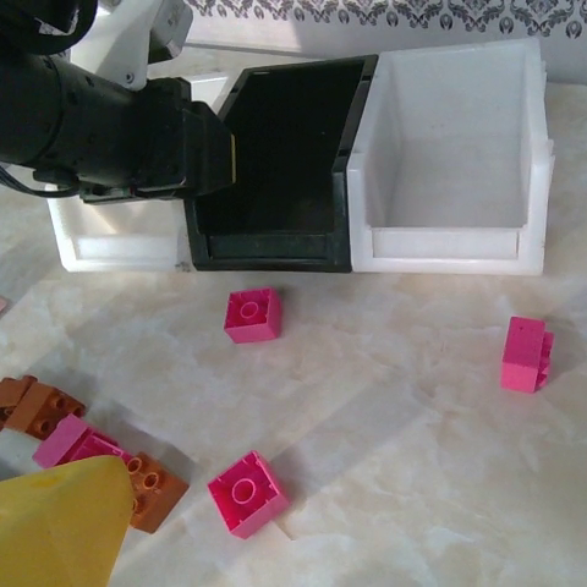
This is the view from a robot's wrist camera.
[request] If the photo were flipped upside down, which of the pink lego at 248,495 or the pink brick at 254,312 would end up nearer the top edge?
[reply] The pink lego.
[request] To separate the pink lego at 248,495 from the gripper, is it good advice to move the pink lego at 248,495 toward the camera image's right?
[reply] No.
